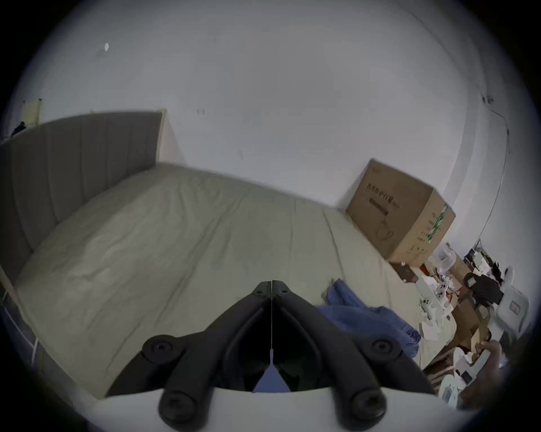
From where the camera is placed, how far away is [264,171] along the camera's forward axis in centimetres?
104.9

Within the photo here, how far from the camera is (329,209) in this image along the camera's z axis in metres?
1.124

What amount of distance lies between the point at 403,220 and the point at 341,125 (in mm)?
723

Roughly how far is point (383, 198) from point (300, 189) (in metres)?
0.584

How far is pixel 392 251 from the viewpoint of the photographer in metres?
0.719

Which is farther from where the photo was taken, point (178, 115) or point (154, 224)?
point (178, 115)

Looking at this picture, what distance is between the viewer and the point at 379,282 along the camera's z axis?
1.783 ft

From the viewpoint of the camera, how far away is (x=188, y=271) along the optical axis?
34.6 cm

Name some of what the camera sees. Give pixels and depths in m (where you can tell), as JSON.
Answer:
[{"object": "shirt", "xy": [366, 315], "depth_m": 0.331}, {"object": "headboard", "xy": [72, 164]}, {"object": "box", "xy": [400, 210], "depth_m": 0.721}, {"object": "sheet", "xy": [161, 248], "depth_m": 0.367}]

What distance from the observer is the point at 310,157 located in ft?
3.348

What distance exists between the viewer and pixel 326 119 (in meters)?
0.888

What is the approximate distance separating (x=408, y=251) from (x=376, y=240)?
0.735 ft

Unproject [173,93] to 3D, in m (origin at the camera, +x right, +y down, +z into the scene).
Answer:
(-0.631, -0.805, 0.709)

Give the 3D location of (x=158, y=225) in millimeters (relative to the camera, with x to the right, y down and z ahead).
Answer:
(-360, 28, 433)

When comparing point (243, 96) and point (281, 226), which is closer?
point (281, 226)

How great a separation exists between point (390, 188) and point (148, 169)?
149.7 cm

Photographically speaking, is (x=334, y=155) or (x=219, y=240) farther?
(x=334, y=155)

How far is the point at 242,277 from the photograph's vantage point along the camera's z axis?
15.42 inches
